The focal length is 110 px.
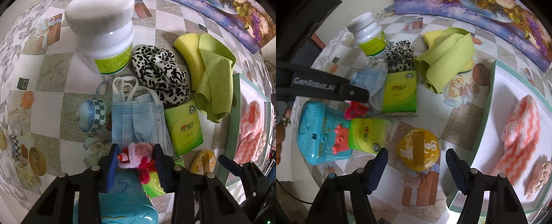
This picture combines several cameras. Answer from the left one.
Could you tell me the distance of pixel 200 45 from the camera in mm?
133

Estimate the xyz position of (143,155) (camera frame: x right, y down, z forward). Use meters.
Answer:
(0.005, 0.044, 0.109)

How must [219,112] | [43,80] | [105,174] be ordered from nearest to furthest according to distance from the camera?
[105,174] < [219,112] < [43,80]

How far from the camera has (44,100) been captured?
0.13 m

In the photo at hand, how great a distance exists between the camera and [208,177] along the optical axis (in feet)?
0.20

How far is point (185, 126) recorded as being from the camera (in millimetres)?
132

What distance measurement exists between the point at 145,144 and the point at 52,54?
0.663ft

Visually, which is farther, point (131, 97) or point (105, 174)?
point (131, 97)

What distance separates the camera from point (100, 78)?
14.4 cm

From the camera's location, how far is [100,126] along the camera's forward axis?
0.464ft

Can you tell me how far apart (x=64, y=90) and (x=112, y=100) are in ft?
0.25

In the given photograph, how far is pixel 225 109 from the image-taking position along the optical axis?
0.329ft

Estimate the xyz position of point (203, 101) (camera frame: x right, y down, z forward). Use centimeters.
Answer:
(9.1, -1.5, 13.7)

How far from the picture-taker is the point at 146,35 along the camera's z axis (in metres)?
0.15

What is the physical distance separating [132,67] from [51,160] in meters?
0.19

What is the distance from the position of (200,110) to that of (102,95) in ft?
0.47

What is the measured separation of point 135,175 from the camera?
125mm

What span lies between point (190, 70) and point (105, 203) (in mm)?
196

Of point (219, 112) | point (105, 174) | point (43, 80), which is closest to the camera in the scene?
point (105, 174)

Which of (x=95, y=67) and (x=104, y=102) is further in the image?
(x=104, y=102)

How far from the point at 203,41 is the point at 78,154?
254mm

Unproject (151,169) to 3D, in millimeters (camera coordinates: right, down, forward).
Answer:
(16, 64, 114)

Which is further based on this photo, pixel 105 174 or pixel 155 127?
pixel 155 127
